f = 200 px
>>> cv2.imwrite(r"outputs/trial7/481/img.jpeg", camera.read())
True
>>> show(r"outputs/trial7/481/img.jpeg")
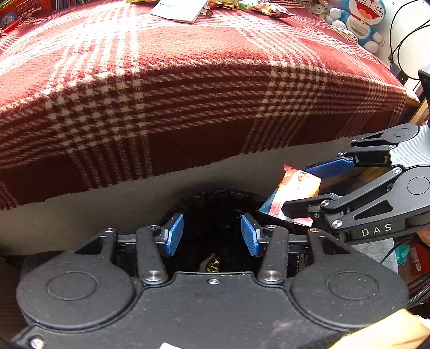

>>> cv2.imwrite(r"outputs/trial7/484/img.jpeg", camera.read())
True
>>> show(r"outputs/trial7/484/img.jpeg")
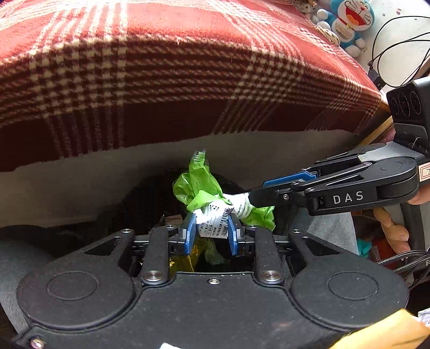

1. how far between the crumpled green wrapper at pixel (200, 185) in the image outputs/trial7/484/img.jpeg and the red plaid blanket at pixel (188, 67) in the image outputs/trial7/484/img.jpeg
roughly 11cm
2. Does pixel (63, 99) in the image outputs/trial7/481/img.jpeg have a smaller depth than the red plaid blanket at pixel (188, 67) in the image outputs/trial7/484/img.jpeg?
yes
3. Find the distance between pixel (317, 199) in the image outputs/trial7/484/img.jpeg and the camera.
roughly 12cm
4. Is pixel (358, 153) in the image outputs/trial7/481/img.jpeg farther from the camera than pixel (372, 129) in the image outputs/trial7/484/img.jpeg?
no
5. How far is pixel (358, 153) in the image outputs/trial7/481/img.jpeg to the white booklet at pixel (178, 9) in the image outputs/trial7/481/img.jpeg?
roughly 27cm
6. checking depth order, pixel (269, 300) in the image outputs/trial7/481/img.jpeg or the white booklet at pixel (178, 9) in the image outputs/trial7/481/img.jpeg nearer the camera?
pixel (269, 300) in the image outputs/trial7/481/img.jpeg
